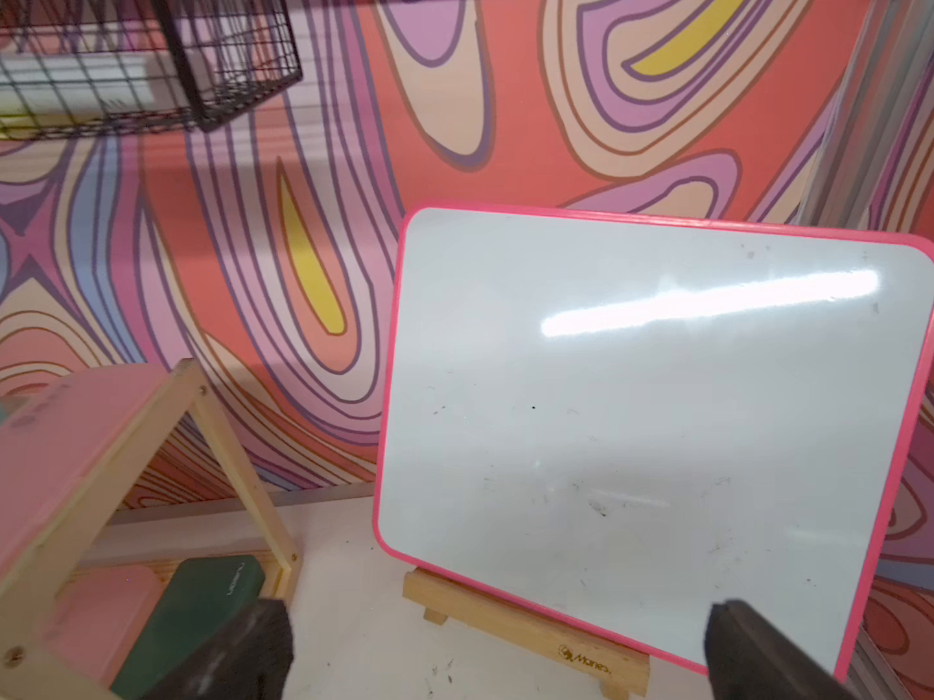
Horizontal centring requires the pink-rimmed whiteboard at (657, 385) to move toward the left.
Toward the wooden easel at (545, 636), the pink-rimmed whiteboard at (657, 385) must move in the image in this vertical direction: down.
